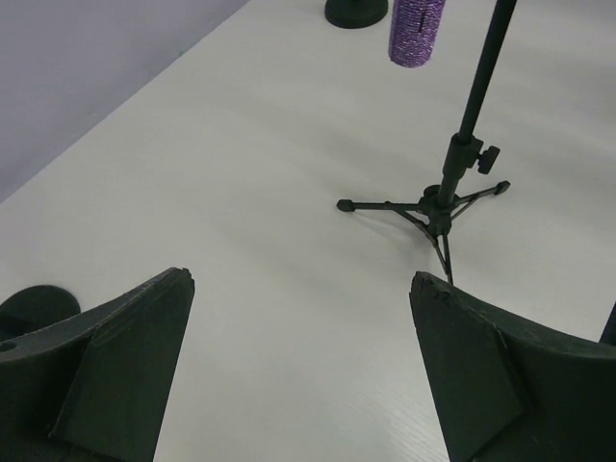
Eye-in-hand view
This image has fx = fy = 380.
1. Is more or less of the purple glitter microphone found on the photo's right half than on its left half?
More.
2. Coming at the purple glitter microphone from the side opposite the gripper: is that from the left or right in the image?
Right.
